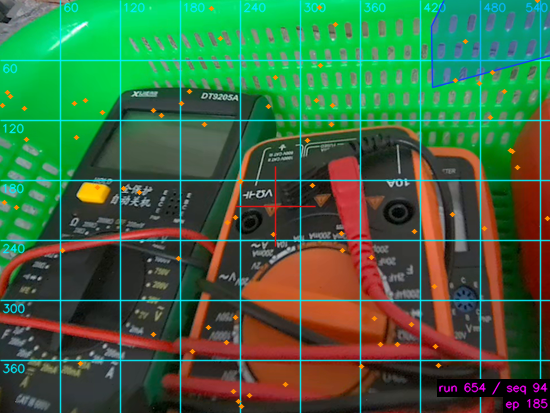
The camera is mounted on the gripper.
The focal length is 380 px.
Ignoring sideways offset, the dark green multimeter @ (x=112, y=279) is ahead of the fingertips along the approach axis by 2.0 inches.
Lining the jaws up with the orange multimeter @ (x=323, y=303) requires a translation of 0.1 inches left and 0.6 inches up.
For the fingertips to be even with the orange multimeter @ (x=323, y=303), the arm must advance 0.7 inches.
